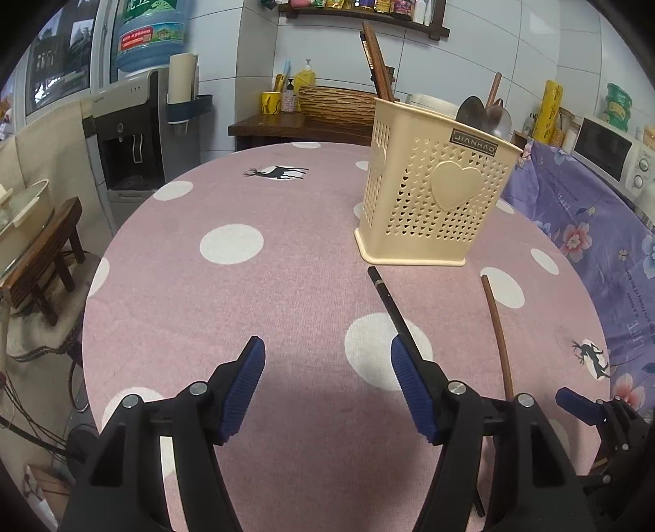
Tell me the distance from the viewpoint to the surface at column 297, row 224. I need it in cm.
29.1
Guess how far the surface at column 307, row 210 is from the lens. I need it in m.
0.314
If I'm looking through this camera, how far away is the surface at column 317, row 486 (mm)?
107
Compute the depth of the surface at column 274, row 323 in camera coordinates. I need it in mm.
188
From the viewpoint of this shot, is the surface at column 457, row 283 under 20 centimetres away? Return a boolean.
false
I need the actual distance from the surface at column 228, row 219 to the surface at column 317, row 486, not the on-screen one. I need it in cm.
28.2
